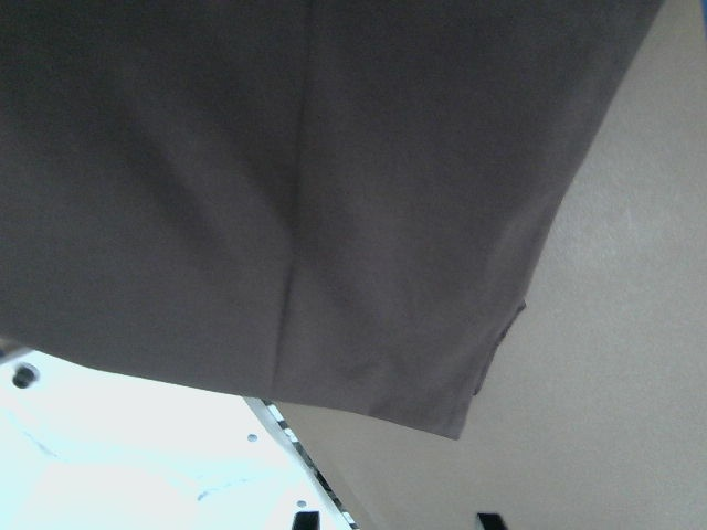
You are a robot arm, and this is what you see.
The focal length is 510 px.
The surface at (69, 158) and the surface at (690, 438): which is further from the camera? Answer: surface at (690, 438)
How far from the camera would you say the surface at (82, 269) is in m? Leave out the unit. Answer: 0.251
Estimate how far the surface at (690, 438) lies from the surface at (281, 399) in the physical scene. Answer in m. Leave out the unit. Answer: 0.251
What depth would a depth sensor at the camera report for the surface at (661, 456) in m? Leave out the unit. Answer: 0.318
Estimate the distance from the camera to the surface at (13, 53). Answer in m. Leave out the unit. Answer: 0.219
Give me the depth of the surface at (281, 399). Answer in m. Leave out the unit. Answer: 0.301
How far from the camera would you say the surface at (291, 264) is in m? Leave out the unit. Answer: 0.266
